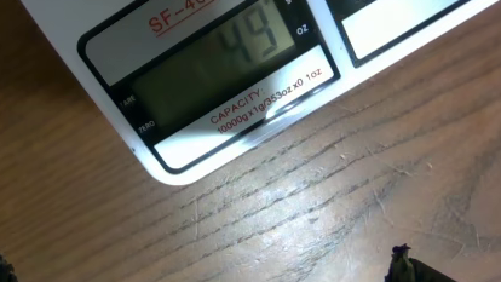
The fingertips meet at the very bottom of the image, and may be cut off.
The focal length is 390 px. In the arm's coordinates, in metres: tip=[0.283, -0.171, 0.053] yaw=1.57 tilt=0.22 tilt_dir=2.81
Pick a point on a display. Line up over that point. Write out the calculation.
Display: at (228, 56)
Where the gripper would land: (187, 185)
Error right in the picture ≈ 0.013 m
Error up in the picture ≈ 0.052 m
Picture right, in the arm's axes = (cos(yaw), sin(yaw)) = (cos(1.57), sin(1.57)) = (0.001, 1.000)
Picture up, in the arm's axes = (-sin(yaw), cos(yaw)) = (-1.000, 0.001)
Move = error right × picture right + error up × picture up = 0.013 × (0.001, 1.000) + 0.052 × (-1.000, 0.001) = (-0.052, 0.013) m
Target = tip + move = (0.283, -0.171) + (-0.052, 0.013) = (0.231, -0.158) m
Length of the move = √((-0.052)² + 0.013²) = 0.054 m
Lined up before the move (within 0.02 m)? 0.054 ≥ 0.02, so no
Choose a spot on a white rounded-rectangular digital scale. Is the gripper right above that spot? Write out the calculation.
White rounded-rectangular digital scale: at (217, 24)
Where the gripper would land: (187, 185)
Error right in the picture ≈ 0.009 m
Error up in the picture ≈ 0.061 m
Picture right, in the arm's axes = (cos(yaw), sin(yaw)) = (cos(1.57), sin(1.57)) = (0.001, 1.000)
Picture up, in the arm's axes = (-sin(yaw), cos(yaw)) = (-1.000, 0.001)
Move = error right × picture right + error up × picture up = 0.009 × (0.001, 1.000) + 0.061 × (-1.000, 0.001) = (-0.061, 0.009) m
Target = tip + move = (0.283, -0.171) + (-0.061, 0.009) = (0.222, -0.162) m
Length of the move = √((-0.061)² + 0.009²) = 0.062 m
Lined up (within 0.02 m)? 0.062 ≥ 0.02, so no
